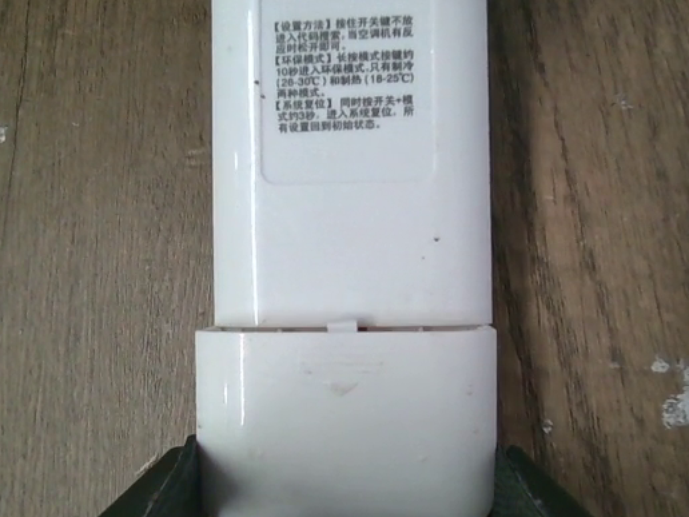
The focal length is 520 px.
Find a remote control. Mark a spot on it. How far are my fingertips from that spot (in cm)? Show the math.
Where the fingertips would meet: at (371, 479), depth ≈ 9.5 cm
Remote control: at (350, 238), depth ≈ 9.1 cm
Ahead = object depth - fingertip depth = 9.1 - 9.5 = -0.4 cm
Right of the fingertips ≈ -0.4 cm
Down from the fingertips ≈ -4.4 cm
Distance = √(ahead² + right² + down²) = √((-0.4)² + (-0.4)² + (-4.4)²) = 4.4 cm
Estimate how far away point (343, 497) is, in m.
0.088
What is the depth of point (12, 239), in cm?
13.3
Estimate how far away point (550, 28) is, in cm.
12.7
